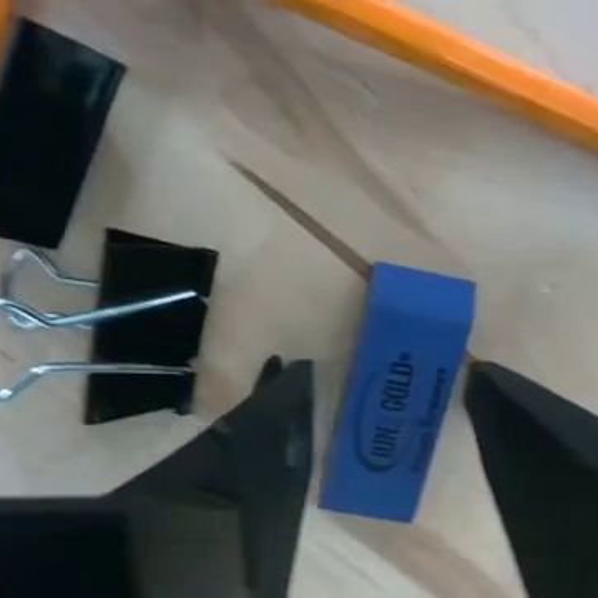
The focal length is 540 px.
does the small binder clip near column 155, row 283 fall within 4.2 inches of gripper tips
yes
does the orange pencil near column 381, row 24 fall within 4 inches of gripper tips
yes
